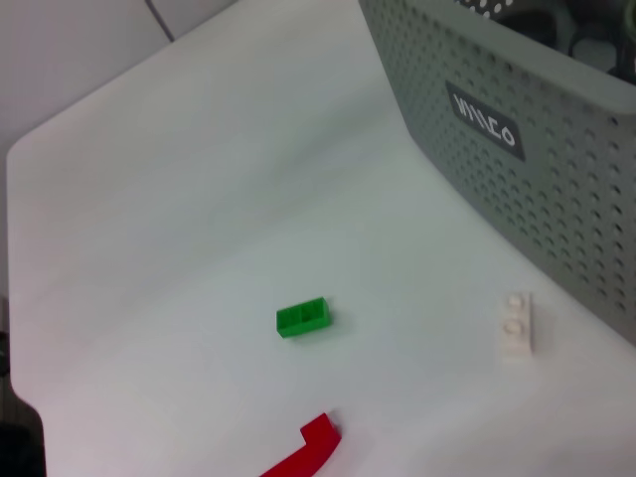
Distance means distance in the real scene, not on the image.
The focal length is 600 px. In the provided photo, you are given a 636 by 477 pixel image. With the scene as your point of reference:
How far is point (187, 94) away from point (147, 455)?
39.7 centimetres

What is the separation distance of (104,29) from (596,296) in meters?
0.625

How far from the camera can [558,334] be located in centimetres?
30.8

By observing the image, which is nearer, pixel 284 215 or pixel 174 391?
pixel 174 391

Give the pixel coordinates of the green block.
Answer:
(302, 316)

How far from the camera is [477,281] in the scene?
348 millimetres

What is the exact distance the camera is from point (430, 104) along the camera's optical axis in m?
0.333

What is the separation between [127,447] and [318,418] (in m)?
0.135

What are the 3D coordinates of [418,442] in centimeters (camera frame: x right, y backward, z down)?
(4.7, -30.1, 10.0)

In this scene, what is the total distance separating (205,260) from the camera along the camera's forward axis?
45.7 centimetres

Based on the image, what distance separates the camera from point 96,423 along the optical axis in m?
0.396

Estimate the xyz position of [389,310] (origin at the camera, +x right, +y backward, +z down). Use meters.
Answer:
(0.039, -0.359, 0.041)

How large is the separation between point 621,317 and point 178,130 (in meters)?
0.450

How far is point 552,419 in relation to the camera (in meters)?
0.283

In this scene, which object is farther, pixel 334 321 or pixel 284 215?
pixel 284 215

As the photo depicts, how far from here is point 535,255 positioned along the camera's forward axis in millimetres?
319

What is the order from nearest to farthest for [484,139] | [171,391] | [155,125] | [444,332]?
[484,139], [444,332], [171,391], [155,125]

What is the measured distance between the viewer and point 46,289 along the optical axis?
20.35 inches
